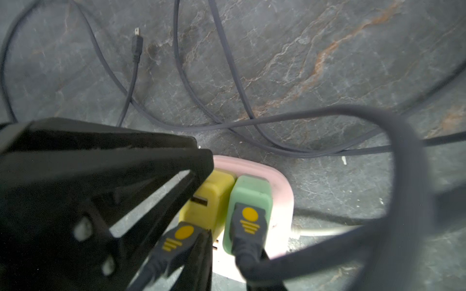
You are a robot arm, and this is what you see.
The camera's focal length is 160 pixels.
Work out how far left or right the pink power strip at (241,167) is from the claw. [centimeters] Round it.
Answer: Should be 1 cm to the right.
Looking through the gripper camera, what's the vertical distance between the gripper's aim line and the green charger at (251,192) in centimeters? Round it.
Answer: 2 cm up.
Would a 3.9 cm advance of the TCP along its approach vector fall short of the pink power strip at (241,167)? True or false?
Answer: True
how far is the hand from the yellow charger at (204,211) at the finger tips
[centimeters] Round it.
Answer: It's 2 cm.
left or right of the gripper, the green charger at (251,192)?
Answer: Right!
